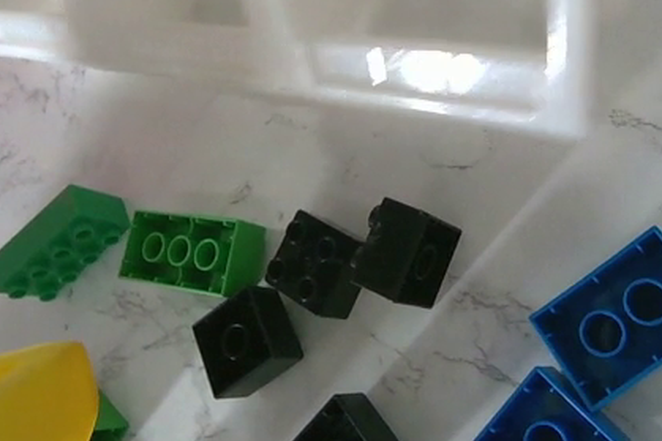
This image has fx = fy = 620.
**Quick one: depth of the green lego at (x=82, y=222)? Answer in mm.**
295mm

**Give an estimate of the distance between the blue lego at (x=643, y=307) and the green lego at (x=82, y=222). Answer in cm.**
25.0cm

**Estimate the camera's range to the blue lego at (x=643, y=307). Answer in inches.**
7.2in

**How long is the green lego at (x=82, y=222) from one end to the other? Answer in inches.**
2.6in

